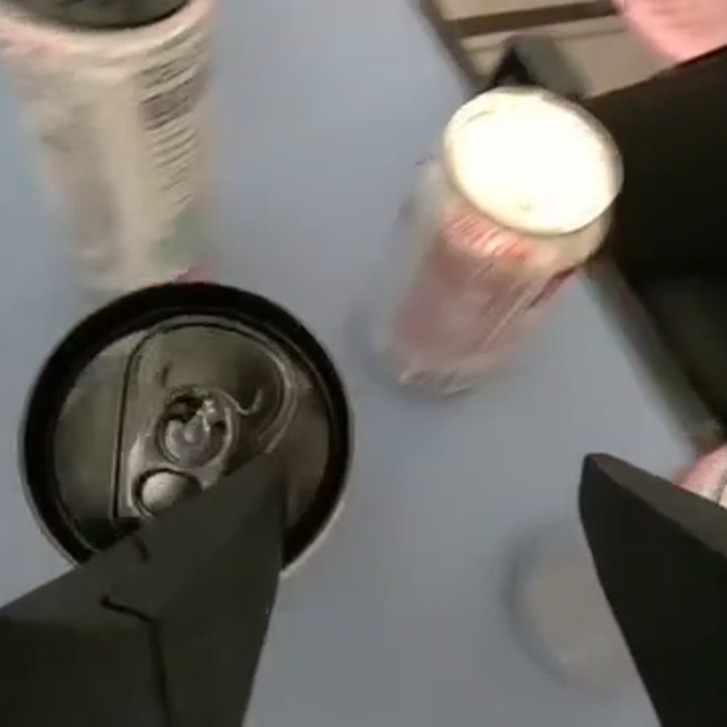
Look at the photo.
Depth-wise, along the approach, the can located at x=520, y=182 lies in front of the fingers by 112 mm.
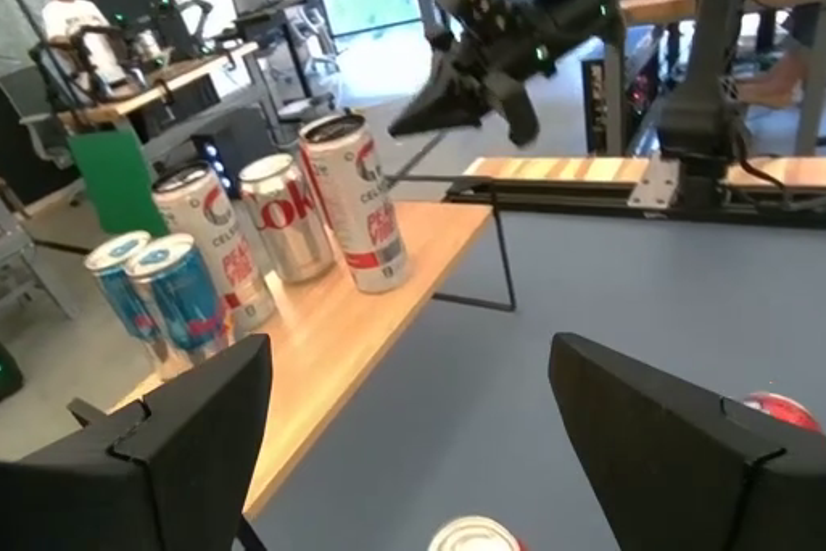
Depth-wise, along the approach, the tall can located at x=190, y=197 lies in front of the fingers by 303 mm.
